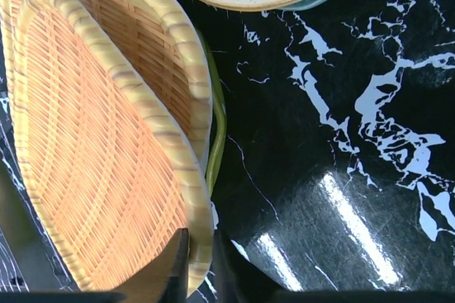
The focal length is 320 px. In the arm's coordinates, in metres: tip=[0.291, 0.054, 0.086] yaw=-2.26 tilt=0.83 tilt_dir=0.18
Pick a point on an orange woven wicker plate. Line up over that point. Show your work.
Orange woven wicker plate: at (95, 158)
Where the gripper would land: (279, 191)
Offset right in the picture ≈ -0.106 m
Offset up in the picture ≈ 0.017 m
Picture right, in the arm's axes = (cos(yaw), sin(yaw)) = (cos(-2.26), sin(-2.26)) = (-0.636, -0.772)
Picture up, in the arm's axes = (-sin(yaw), cos(yaw)) = (0.772, -0.636)
Move = offset right * picture right + offset up * picture up = -0.106 * (-0.636, -0.772) + 0.017 * (0.772, -0.636) = (0.081, 0.071) m
Target = tip + move = (0.291, 0.054) + (0.081, 0.071) = (0.372, 0.125) m
Distance to move = sqrt(0.081^2 + 0.071^2) = 0.108 m
Lined up to begin with (within 0.02 m)? 0.108 >= 0.02, so no
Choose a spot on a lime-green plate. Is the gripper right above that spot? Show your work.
Lime-green plate: at (218, 134)
Where the gripper would land: (279, 191)
Offset right in the picture ≈ -0.037 m
Offset up in the picture ≈ 0.033 m
Picture right, in the arm's axes = (cos(yaw), sin(yaw)) = (cos(-2.26), sin(-2.26)) = (-0.636, -0.772)
Picture up, in the arm's axes = (-sin(yaw), cos(yaw)) = (0.772, -0.636)
Move = offset right * picture right + offset up * picture up = -0.037 * (-0.636, -0.772) + 0.033 * (0.772, -0.636) = (0.049, 0.008) m
Target = tip + move = (0.291, 0.054) + (0.049, 0.008) = (0.340, 0.062) m
Distance to move = sqrt(0.049^2 + 0.008^2) = 0.050 m
Lined up (within 0.02 m)? 0.050 >= 0.02, so no
